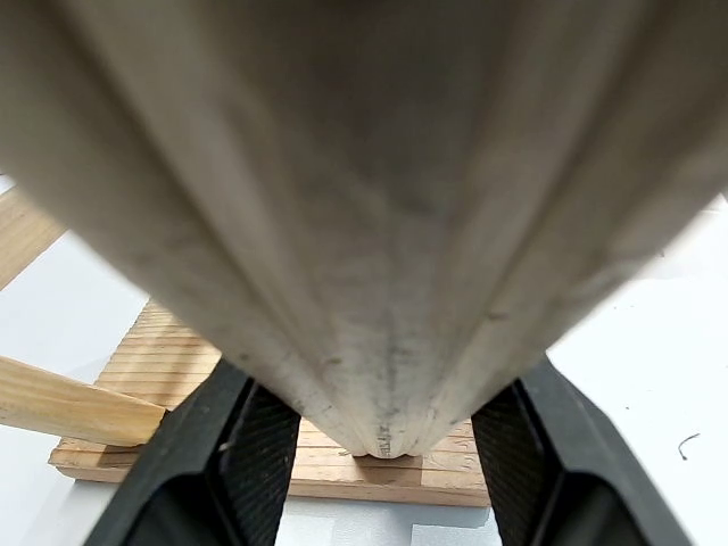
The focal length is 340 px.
**Question:** Does the point at (36, 403) appear deeper in the image than the point at (76, 180)? (yes/no)
**Answer:** yes

**Question:** Depth of the point at (617, 400) from the viewer?
**Answer:** 0.188 m

**Question:** If I'm looking through this camera, how far away is the point at (684, 456)?
**Answer:** 0.167 m

**Question:** Which one is farther, camera-wise: the point at (493, 173) or the point at (203, 388)?
**Answer:** the point at (203, 388)

**Question:** What's the camera depth reading for the point at (493, 132)?
**Answer:** 0.035 m

